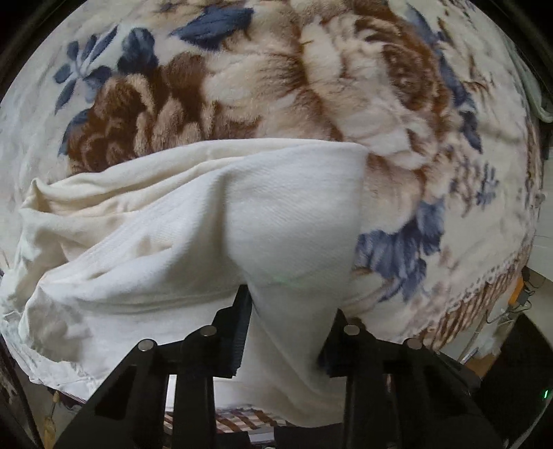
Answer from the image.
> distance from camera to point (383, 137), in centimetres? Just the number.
12.0
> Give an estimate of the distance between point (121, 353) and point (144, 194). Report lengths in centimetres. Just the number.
13.3
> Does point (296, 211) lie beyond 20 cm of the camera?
No
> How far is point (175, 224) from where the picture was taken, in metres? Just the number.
0.100
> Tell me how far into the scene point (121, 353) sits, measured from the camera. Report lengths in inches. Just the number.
4.6
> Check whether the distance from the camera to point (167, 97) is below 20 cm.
Yes
